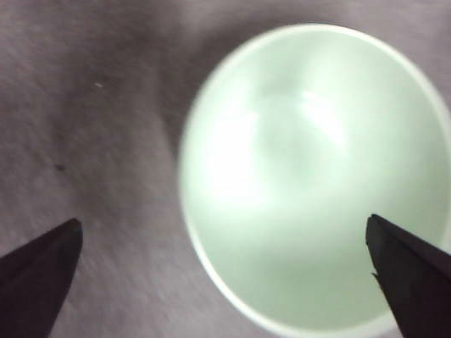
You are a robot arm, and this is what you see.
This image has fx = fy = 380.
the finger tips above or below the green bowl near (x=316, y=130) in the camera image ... below
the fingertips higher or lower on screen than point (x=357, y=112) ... lower
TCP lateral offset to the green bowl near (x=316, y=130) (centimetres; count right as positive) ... 5.2
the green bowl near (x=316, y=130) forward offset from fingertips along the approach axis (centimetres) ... 10.6
